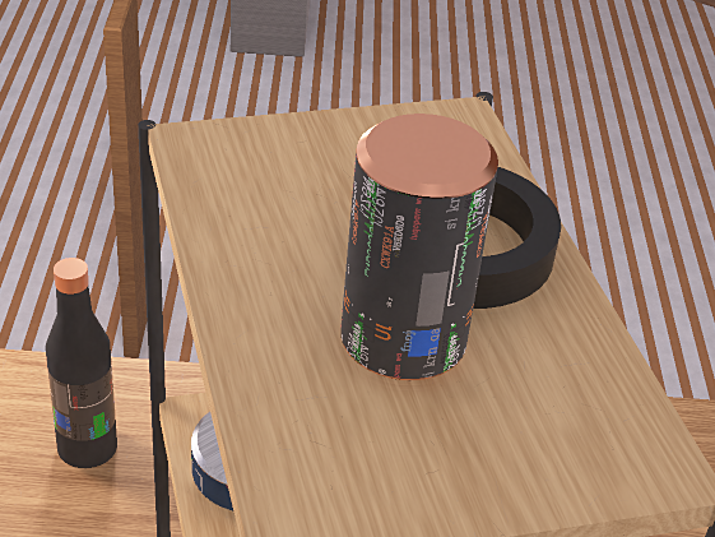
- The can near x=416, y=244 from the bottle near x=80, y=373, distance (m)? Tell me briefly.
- 0.654 m
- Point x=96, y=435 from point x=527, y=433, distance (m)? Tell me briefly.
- 0.692 m
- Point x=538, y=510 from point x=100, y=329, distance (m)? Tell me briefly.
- 0.669 m
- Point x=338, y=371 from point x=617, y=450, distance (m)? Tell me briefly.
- 0.143 m
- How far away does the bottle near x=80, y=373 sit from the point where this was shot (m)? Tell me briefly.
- Approximately 1.173 m.
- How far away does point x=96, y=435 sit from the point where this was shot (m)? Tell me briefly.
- Somewhere near 1.231 m.
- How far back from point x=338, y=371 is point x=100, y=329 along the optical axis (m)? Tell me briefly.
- About 0.523 m further away.
